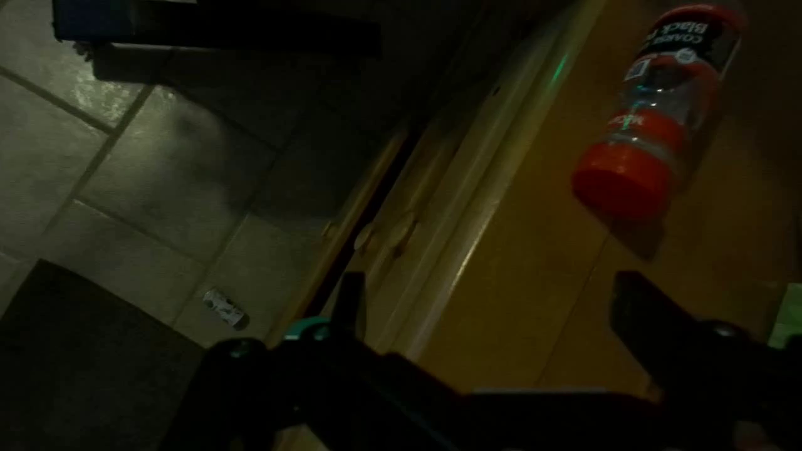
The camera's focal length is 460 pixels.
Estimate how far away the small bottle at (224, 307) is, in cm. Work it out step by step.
Real span ≈ 11.5 cm
Edges: (206, 292), (246, 326)
Span in pixels = sqrt((246 - 206)^2 + (326 - 292)^2) = 52 px
Depth = focal length * real span / span in pixels = 460 * 11.5 / 52 = 101.7 cm
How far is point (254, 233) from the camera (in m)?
1.043
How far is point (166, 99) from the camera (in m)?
1.000
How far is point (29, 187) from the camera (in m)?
0.931
